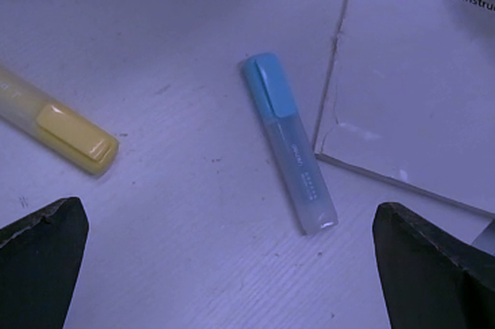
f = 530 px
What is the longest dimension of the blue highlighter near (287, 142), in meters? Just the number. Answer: 0.117
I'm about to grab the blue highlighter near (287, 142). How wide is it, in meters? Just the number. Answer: 0.024
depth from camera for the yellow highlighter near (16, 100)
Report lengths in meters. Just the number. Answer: 0.284
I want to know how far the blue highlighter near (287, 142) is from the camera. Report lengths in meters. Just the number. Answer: 0.327
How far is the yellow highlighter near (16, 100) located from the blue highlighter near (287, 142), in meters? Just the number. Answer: 0.157
